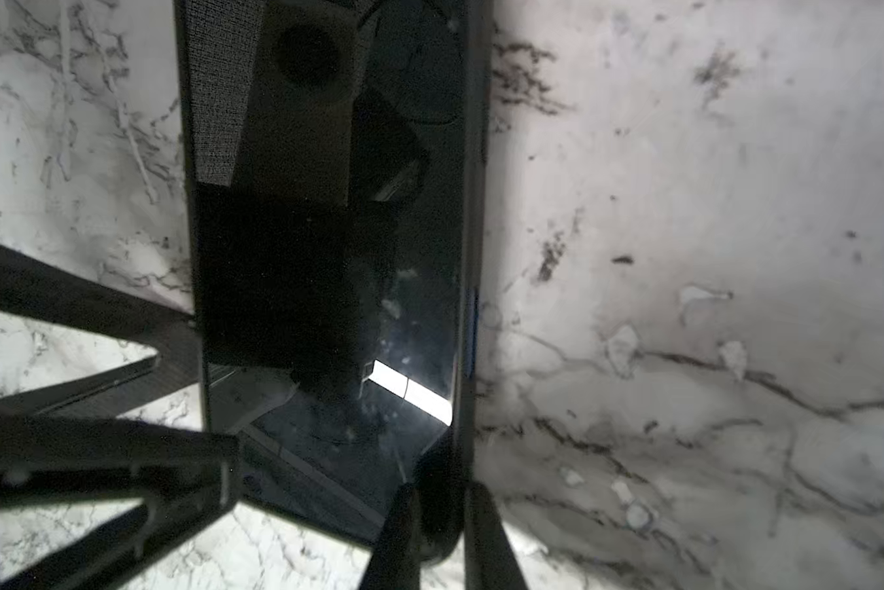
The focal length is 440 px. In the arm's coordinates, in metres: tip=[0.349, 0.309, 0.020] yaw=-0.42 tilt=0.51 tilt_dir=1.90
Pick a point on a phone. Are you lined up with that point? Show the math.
Phone: pixel (330, 427)
Where the gripper would land: (447, 497)
Gap right in the picture ≈ -0.031 m
Gap up in the picture ≈ 0.010 m
Picture right, in the arm's axes = (cos(yaw), sin(yaw)) = (cos(-0.42), sin(-0.42)) = (0.913, -0.408)
Picture up, in the arm's axes = (-sin(yaw), cos(yaw)) = (0.408, 0.913)
Move = gap right × picture right + gap up × picture up = -0.031 × (0.913, -0.408) + 0.010 × (0.408, 0.913) = (-0.024, 0.022) m
Goal = tip + move = (0.349, 0.309) + (-0.024, 0.022) = (0.325, 0.331) m
Length of the move = √((-0.024)² + 0.022²) = 0.033 m
Lined up (within 0.02 m)? 0.033 ≥ 0.02, so no
